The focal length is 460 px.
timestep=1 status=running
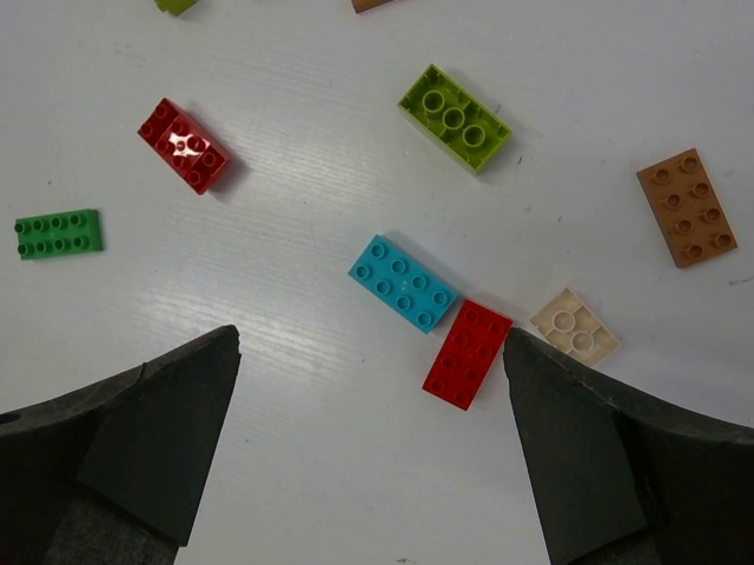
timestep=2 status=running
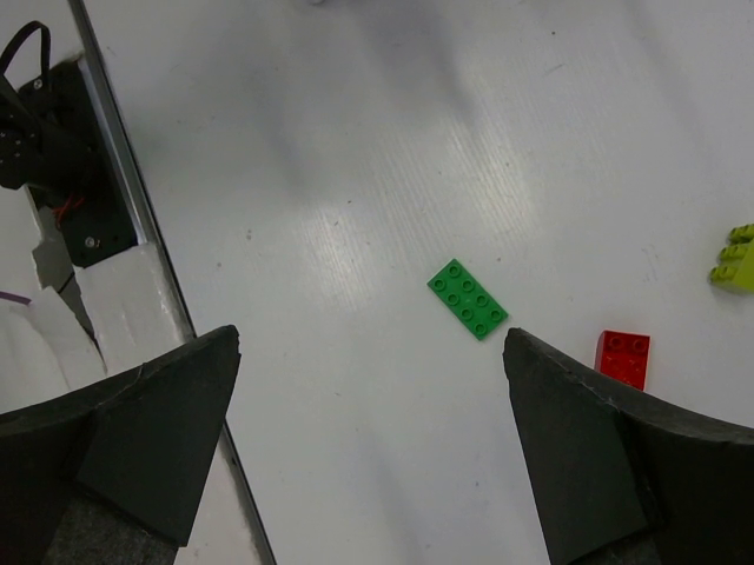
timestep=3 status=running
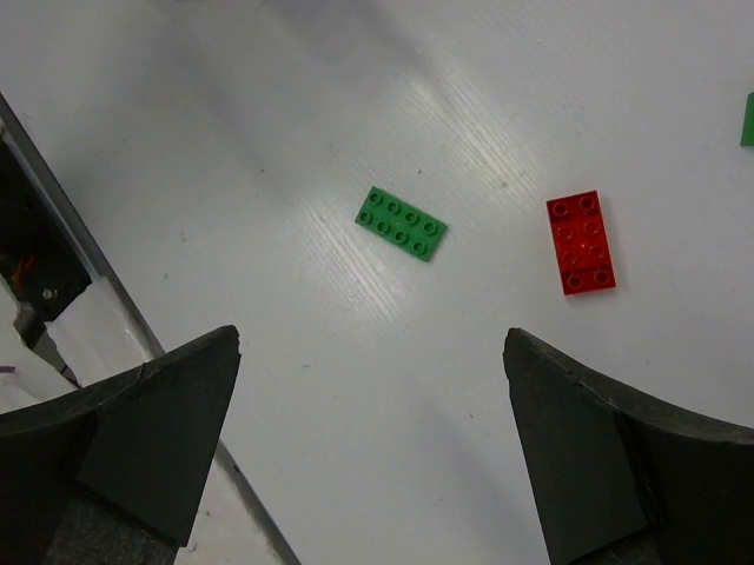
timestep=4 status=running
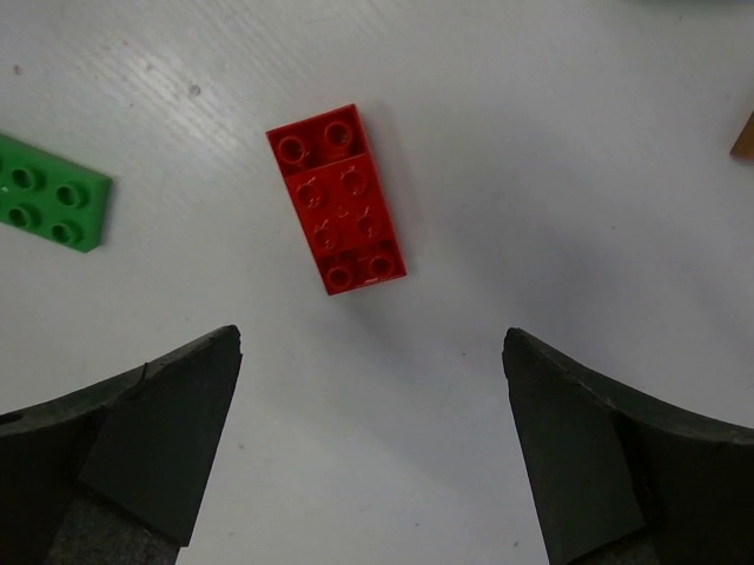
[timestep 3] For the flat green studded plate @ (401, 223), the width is 0.031 m.
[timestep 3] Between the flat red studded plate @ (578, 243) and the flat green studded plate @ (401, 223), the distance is 0.124 m.
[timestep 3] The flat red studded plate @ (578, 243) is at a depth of 0.297 m.
